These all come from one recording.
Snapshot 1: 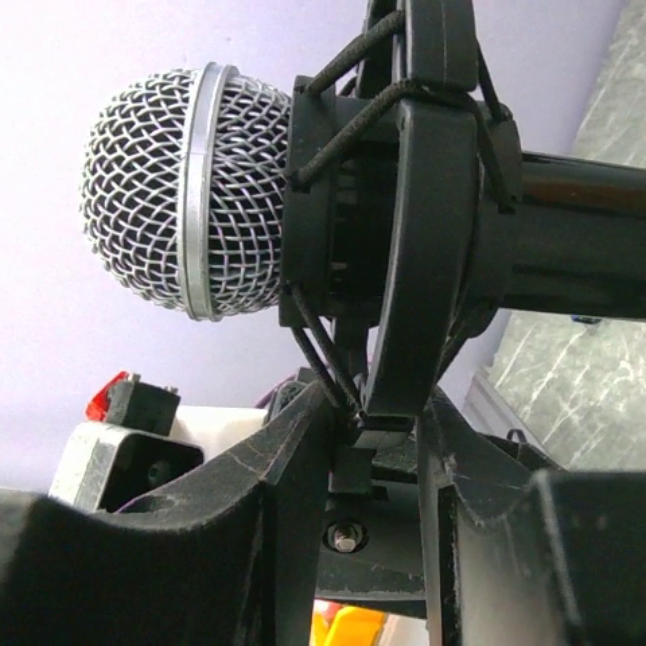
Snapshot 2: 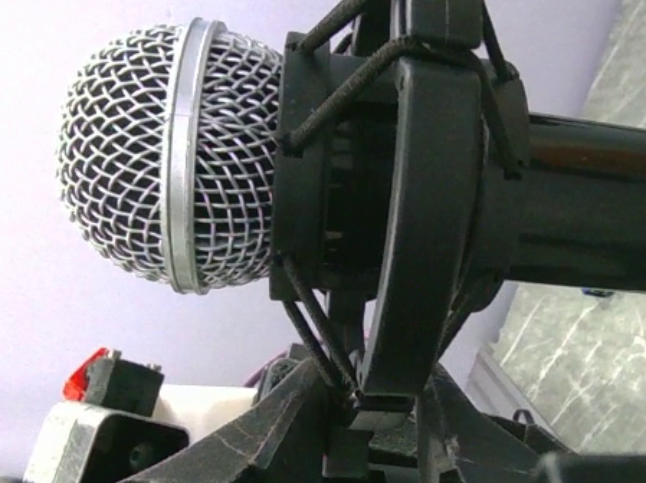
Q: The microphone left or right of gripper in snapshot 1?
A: left
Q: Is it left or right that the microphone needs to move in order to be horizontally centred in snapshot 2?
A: right
